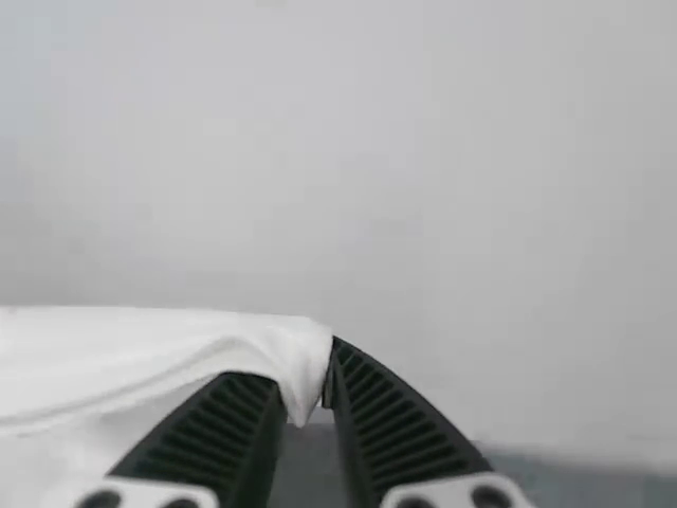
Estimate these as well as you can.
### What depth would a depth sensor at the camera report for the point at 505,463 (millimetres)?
436

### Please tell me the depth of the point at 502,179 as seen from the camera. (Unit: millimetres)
306

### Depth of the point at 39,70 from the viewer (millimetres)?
256

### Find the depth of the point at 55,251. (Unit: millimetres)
328

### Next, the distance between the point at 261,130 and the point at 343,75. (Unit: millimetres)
58

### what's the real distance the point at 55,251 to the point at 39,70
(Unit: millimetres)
125

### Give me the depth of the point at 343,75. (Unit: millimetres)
263

